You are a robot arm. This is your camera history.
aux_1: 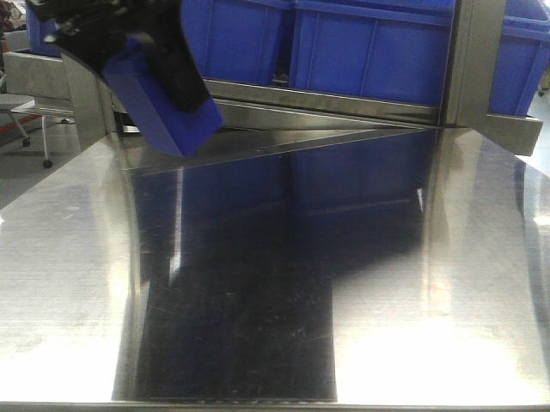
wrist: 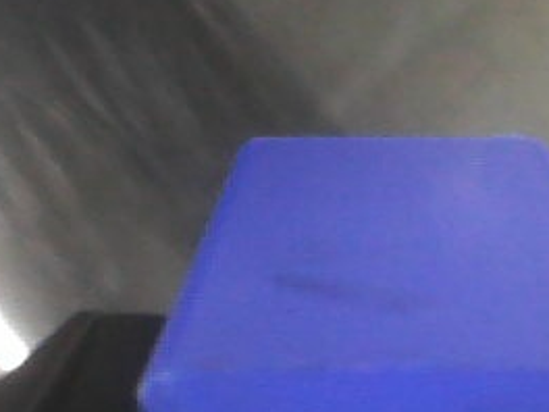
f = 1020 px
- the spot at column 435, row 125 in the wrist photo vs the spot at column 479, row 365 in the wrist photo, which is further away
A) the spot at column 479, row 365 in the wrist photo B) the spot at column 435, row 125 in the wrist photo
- B
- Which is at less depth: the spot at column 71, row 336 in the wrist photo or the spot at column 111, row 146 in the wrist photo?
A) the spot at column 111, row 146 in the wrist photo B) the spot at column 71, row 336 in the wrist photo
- B
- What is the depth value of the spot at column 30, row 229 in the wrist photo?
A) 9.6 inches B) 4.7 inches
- A
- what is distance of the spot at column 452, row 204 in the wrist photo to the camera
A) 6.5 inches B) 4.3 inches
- B
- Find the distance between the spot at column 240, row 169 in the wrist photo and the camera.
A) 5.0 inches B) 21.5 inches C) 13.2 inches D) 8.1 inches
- A
